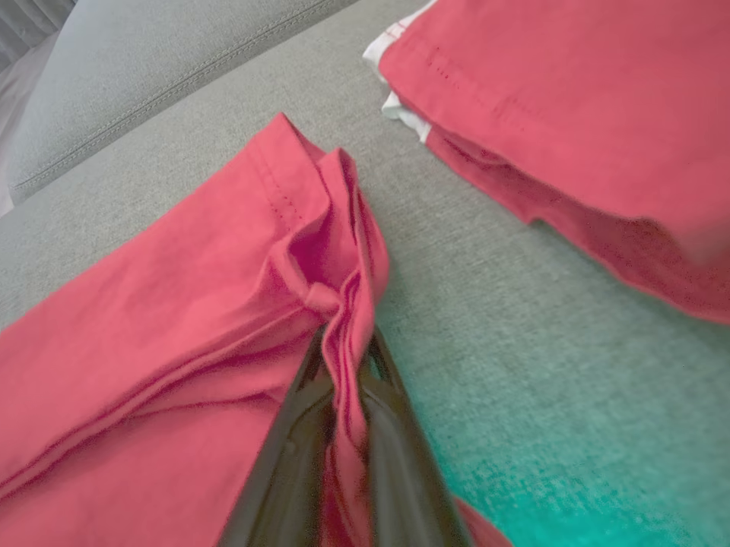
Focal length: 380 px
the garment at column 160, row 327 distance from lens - 10 cm
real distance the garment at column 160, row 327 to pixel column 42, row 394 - 4 cm
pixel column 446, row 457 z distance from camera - 8 cm
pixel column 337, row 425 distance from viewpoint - 7 cm
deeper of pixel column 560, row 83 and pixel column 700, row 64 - pixel column 560, row 83
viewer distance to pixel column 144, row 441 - 9 cm
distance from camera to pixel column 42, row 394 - 10 cm
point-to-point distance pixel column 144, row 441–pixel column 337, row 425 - 6 cm
